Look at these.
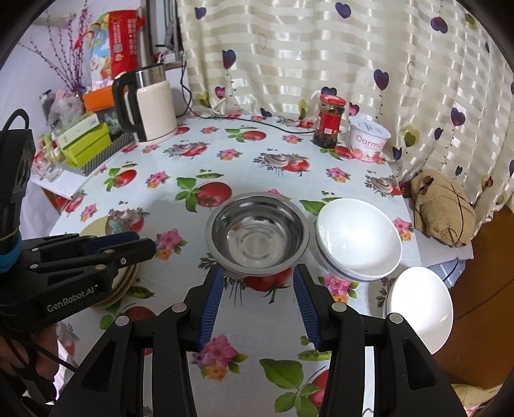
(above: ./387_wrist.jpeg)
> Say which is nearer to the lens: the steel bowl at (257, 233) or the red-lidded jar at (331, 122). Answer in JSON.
{"answer": "steel bowl"}
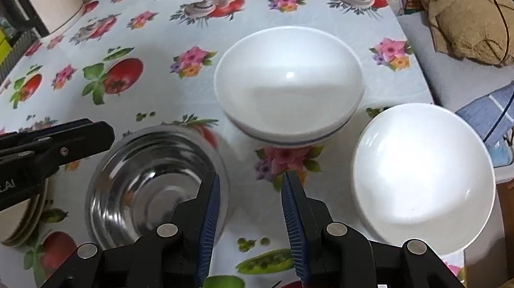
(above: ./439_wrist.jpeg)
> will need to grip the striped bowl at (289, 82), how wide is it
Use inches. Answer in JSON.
{"answer_in": 4.3}
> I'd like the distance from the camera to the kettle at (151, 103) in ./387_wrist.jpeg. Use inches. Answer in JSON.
{"answer_in": 16.1}
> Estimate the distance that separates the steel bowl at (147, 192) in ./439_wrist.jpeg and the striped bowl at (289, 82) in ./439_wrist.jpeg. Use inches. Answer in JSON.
{"answer_in": 6.4}
